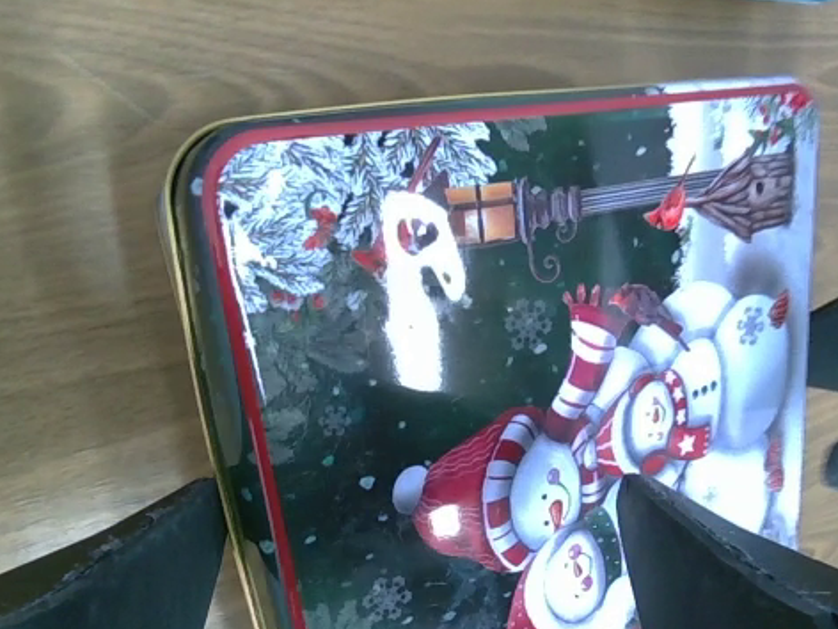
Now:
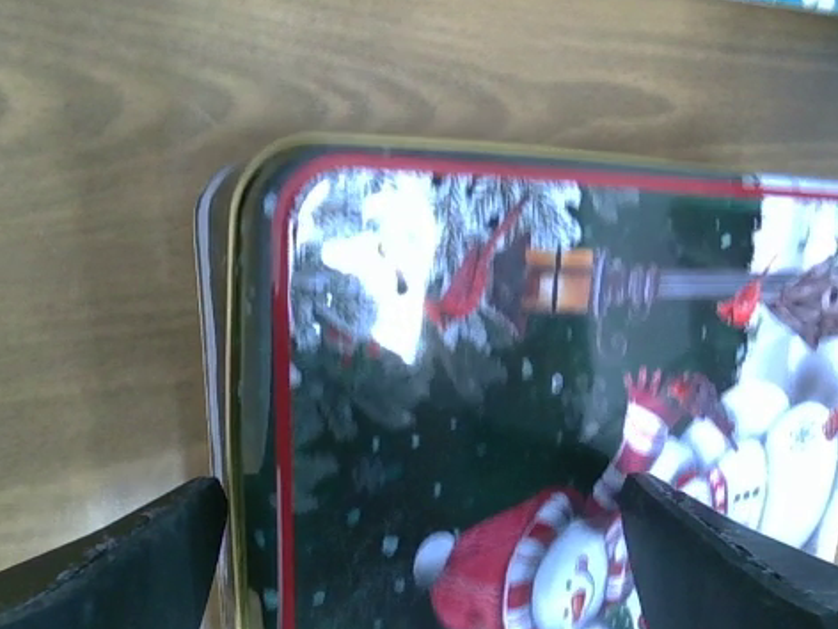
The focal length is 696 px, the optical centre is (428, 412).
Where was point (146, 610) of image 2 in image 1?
on the gripper
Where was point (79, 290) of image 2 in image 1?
[35, 286]
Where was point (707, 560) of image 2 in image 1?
on the gripper
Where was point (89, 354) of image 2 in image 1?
[50, 347]
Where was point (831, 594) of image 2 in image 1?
on the gripper
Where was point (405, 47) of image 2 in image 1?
[326, 40]
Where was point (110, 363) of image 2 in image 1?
[72, 355]
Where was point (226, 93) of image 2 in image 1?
[161, 90]
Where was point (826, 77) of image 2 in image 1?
[709, 52]
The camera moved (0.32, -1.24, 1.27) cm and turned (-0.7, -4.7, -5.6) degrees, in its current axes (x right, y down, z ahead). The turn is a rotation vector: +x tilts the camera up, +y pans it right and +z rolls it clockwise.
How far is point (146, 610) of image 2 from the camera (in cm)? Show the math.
In image 1: it moves with the camera, so can't triangulate
Depth by eye ≈ 11.1 cm
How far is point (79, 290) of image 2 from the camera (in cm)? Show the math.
In image 1: (35, 286)
Lens distortion: small
Corrected for the turn = (35, 286) rotated by (0.7, 4.7, 5.6) degrees = (120, 249)
Parallax in x = 120 − 79 = 41 px
Pixels from centre = 120 − 428 = -308 px
Depth = (focal length × move right − pixels from centre × move ahead) ÷ parallax = (696 × 0.32 − (-308) × 1.27) ÷ 41 = (222.72 − (-391.16)) ÷ 41 = 613.88 ÷ 41 = 15.0 cm
